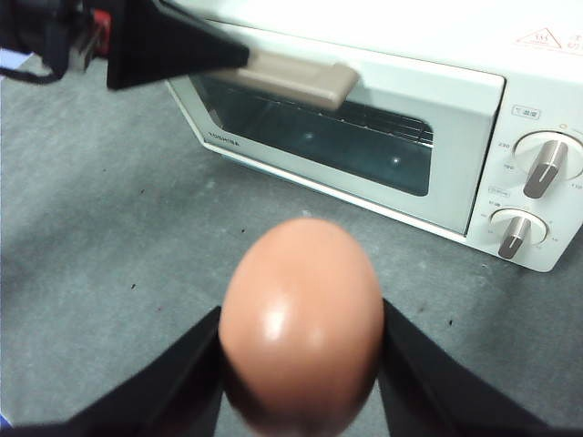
- From the camera, how far is the table near 108,228? Round it.
- ~46 cm
- Could you estimate how far the egg near 301,323 is from the camera? Round it.
- ~9 cm
- Estimate how far the table near 108,228 lies from the oven near 474,109 in the physical scene. Round it.
- ~40 cm
